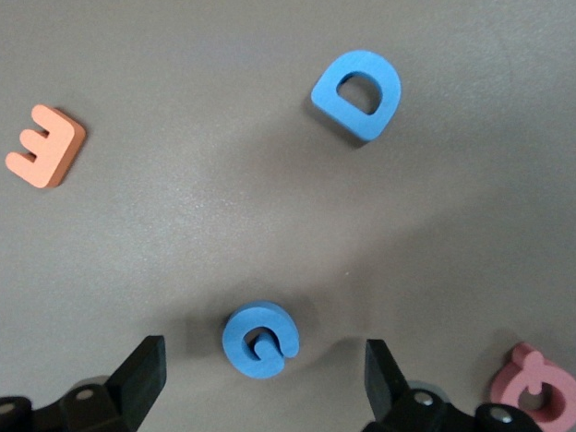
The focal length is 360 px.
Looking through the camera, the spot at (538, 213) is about 14.6 cm away.
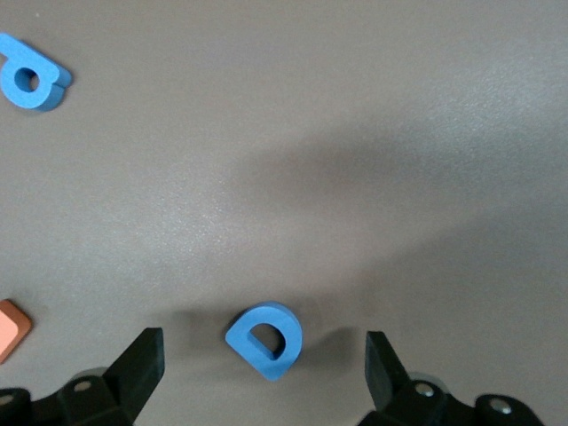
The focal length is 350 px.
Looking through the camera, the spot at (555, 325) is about 15.4 cm away.
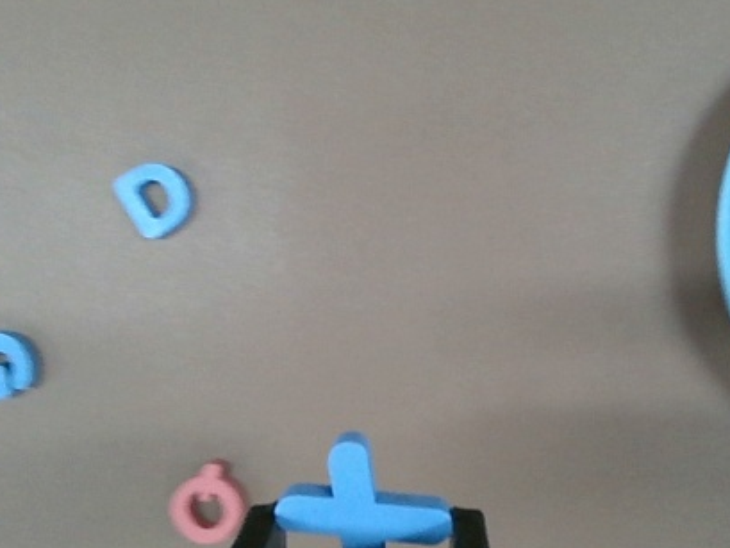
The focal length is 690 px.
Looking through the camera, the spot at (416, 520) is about 14.6 cm away.
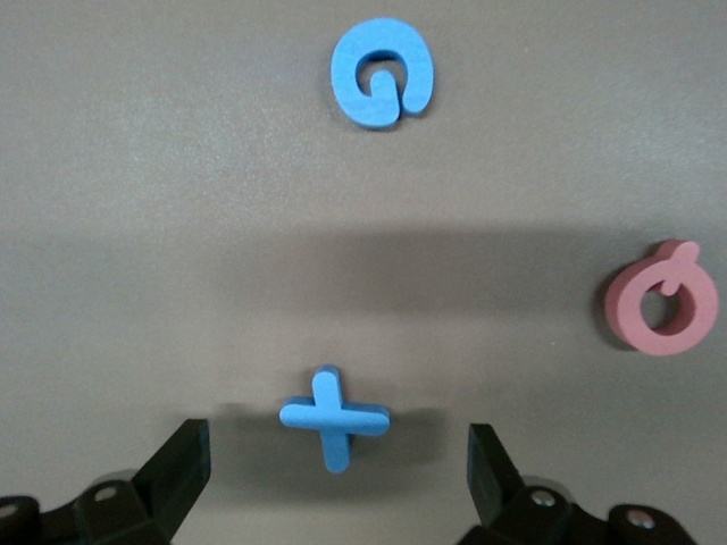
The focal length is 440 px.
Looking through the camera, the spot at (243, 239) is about 15.1 cm away.
